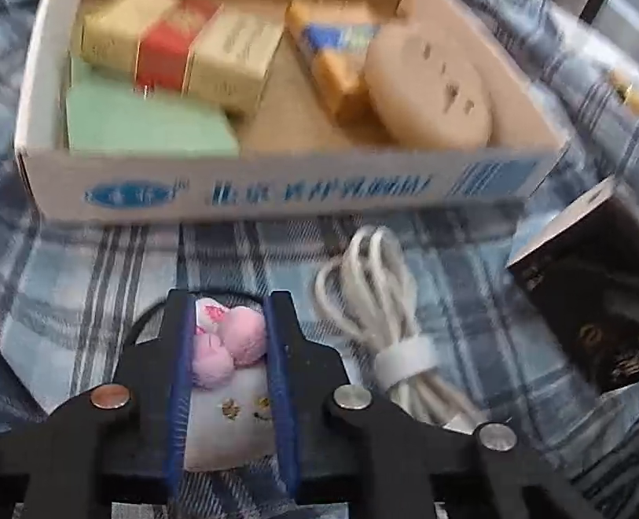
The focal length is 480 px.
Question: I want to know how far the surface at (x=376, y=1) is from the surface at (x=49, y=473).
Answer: about 0.341 m

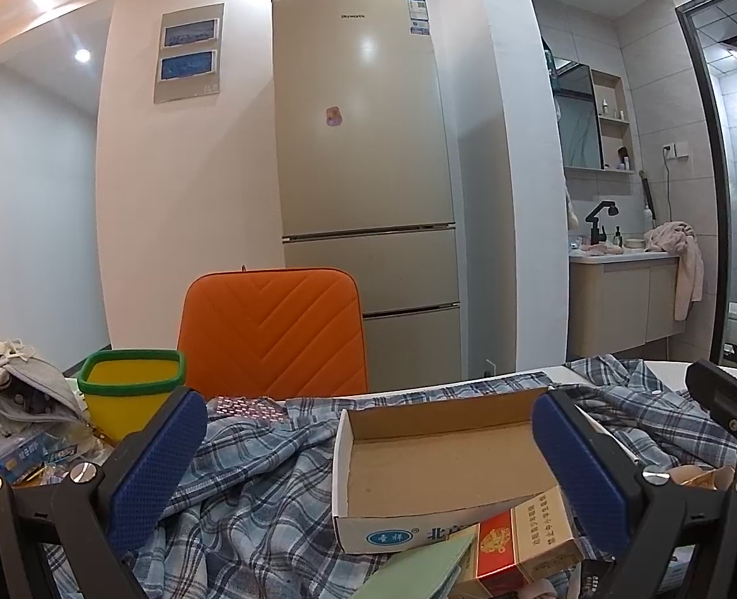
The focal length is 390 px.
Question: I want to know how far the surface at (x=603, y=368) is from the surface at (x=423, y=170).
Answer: about 0.809 m

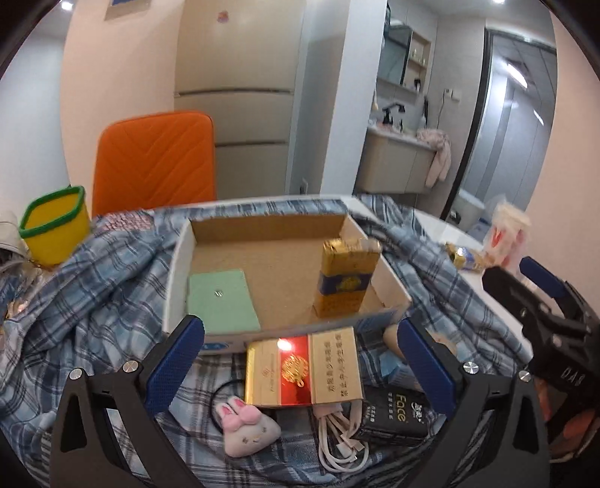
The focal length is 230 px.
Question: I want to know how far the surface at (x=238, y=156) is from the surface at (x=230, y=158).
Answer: about 0.036 m

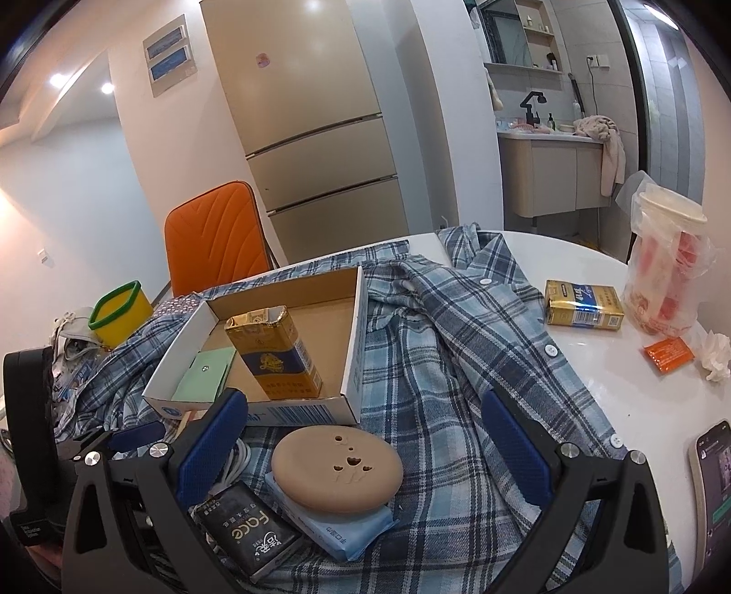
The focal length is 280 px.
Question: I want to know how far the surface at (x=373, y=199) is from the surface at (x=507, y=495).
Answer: about 1.025 m

